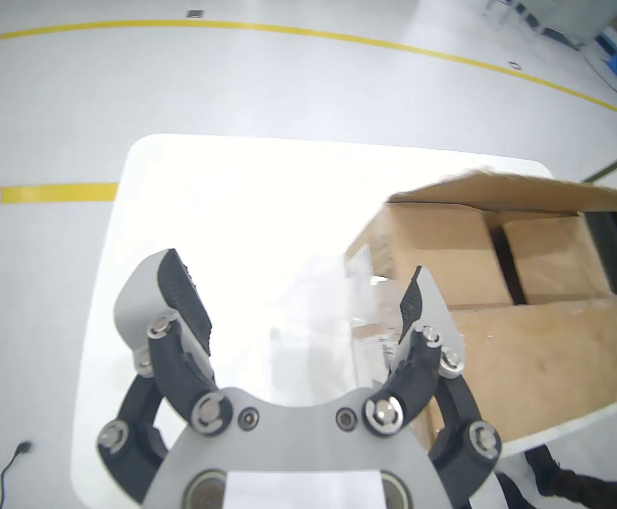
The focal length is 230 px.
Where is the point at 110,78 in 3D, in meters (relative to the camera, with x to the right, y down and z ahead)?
(-1.102, -1.045, 1.230)

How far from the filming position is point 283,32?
5.396 feet

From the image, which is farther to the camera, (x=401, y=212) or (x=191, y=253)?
(x=191, y=253)

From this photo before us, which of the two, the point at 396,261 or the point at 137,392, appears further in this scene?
the point at 396,261

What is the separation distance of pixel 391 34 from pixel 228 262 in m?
2.63

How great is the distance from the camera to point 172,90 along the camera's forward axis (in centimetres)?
126.3

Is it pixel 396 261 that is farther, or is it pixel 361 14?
pixel 361 14

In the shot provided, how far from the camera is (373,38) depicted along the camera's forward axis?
1.80 metres

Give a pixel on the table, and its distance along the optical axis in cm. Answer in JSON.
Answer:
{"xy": [232, 203], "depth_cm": 40.2}

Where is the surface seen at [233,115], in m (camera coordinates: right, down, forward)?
(-0.374, -0.797, 1.264)

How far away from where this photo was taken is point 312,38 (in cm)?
166.7

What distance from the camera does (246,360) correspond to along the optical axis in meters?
0.32

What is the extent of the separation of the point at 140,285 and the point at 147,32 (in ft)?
7.46

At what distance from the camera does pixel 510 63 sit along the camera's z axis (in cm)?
203.7

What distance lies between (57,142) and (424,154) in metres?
1.60

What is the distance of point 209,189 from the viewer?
0.40 m

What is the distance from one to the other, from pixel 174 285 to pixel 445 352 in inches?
4.30

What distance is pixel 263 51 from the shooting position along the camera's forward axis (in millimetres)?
1517
